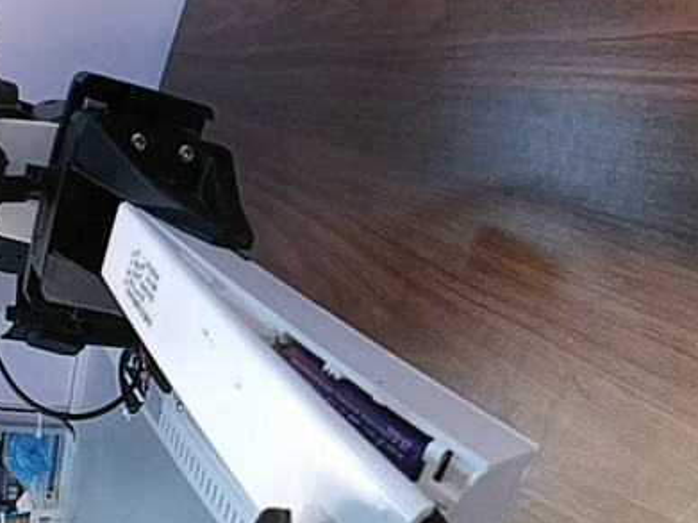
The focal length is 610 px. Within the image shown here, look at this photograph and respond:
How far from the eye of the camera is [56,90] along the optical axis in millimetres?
635

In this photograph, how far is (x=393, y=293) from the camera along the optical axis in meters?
0.335

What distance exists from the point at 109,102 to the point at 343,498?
18.7 cm

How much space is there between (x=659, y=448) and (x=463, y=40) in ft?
0.752

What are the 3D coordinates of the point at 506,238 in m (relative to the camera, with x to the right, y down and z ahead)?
(0.074, -0.010, 0.281)

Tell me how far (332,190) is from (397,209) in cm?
6.2

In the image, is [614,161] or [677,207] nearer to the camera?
[677,207]

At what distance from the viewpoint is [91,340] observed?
531mm

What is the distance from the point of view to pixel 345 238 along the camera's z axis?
1.221 ft

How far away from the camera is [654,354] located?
21.8 centimetres

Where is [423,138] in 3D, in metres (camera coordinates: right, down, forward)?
(0.042, -0.068, 0.330)

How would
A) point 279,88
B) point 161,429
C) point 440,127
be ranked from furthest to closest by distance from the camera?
point 161,429 > point 279,88 > point 440,127

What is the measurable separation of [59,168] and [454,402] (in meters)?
0.173

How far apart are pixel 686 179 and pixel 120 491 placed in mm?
622

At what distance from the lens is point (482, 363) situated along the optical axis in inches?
11.12

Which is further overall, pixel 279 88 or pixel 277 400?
pixel 279 88

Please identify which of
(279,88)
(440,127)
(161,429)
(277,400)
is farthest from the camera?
(161,429)

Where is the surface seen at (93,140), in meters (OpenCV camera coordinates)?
(-0.090, -0.042, 0.198)

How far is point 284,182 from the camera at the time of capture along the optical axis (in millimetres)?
430

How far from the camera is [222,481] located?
0.447 metres

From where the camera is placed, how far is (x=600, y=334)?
23.8cm

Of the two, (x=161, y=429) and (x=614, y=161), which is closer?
(x=614, y=161)

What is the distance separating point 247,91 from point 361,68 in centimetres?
15.0
